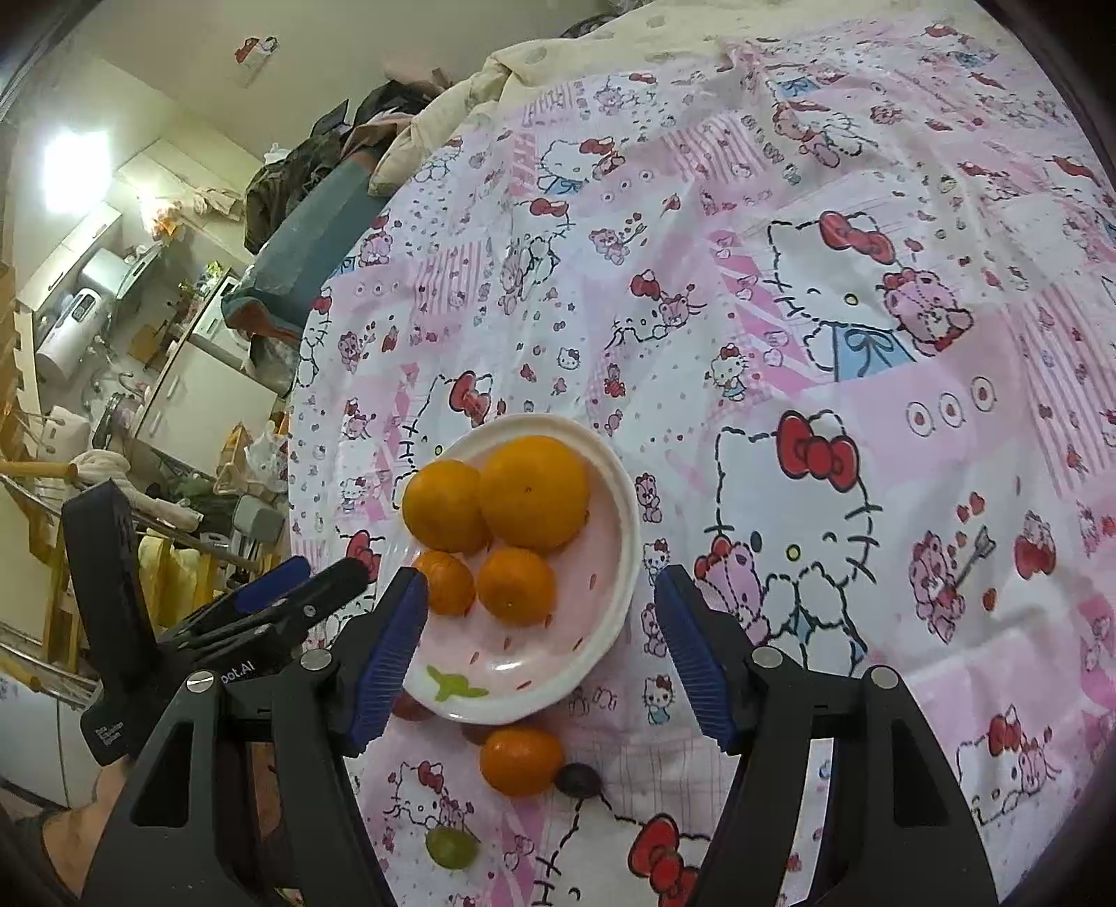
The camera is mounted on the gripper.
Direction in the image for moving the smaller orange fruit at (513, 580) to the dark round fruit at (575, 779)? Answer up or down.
down

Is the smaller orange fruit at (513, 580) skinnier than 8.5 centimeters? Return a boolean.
true

